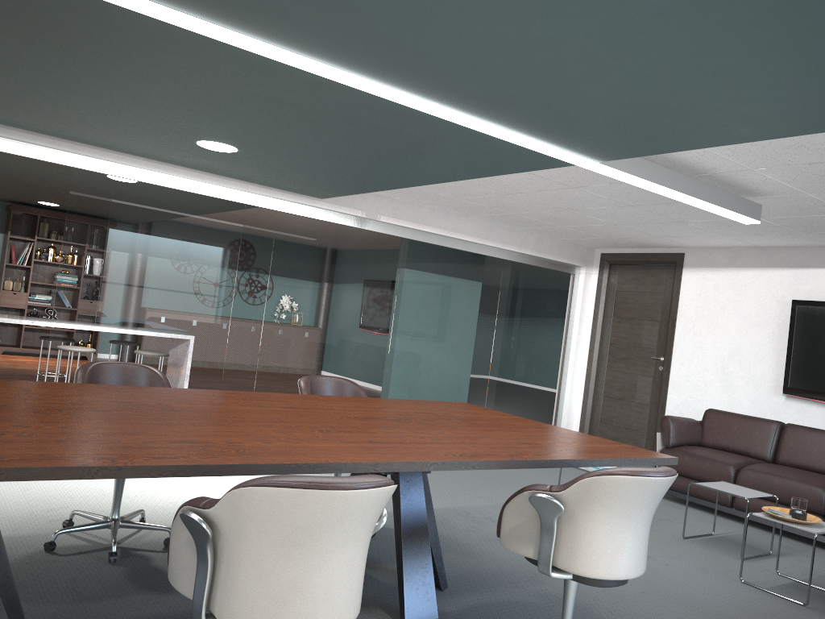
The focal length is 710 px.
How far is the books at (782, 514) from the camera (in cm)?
367.0
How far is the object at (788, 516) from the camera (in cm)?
369.6
